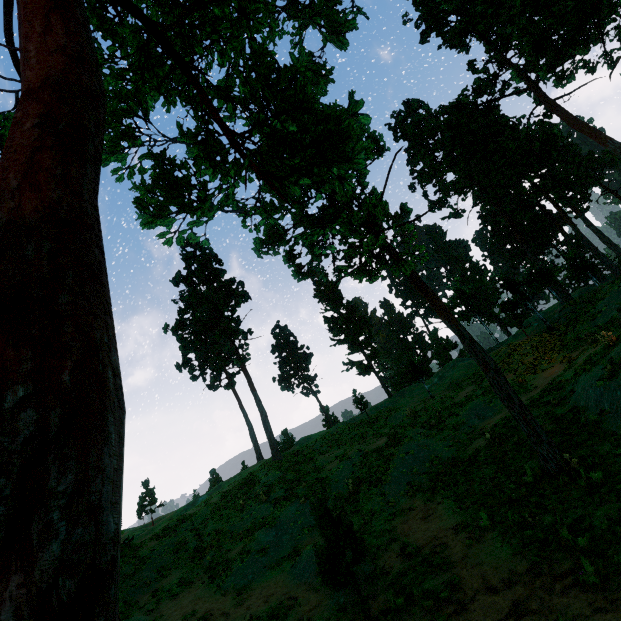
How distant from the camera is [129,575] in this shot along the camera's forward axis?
20.8m

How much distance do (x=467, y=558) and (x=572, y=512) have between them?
330 cm

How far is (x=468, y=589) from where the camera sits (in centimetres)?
870

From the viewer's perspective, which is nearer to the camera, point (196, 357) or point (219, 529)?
point (219, 529)

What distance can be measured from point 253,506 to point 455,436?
1521 centimetres

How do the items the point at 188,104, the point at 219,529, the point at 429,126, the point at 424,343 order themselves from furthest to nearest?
the point at 424,343
the point at 429,126
the point at 219,529
the point at 188,104

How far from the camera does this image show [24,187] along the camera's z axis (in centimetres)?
142

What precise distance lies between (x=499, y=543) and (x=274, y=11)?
1826 centimetres

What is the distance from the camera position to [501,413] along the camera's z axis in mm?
19336

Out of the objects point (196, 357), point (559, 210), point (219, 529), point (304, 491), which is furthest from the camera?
point (196, 357)

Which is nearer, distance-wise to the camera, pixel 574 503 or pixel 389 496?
pixel 574 503

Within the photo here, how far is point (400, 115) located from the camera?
48.3 meters

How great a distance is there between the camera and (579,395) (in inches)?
551

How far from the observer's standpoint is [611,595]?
6.62 meters

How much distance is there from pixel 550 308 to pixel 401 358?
2417 centimetres

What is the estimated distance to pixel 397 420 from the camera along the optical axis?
30.2 meters

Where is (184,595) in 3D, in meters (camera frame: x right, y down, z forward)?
(-6.53, 14.77, 16.59)

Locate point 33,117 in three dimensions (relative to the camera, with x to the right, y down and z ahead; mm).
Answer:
(-1450, -1010, 1659)

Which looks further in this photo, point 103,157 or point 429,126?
point 429,126

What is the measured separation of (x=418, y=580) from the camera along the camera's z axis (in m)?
9.91

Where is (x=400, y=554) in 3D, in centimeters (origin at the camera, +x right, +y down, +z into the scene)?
(338, 917, 1209)

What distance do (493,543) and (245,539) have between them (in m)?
15.5

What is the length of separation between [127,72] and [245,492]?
3006cm
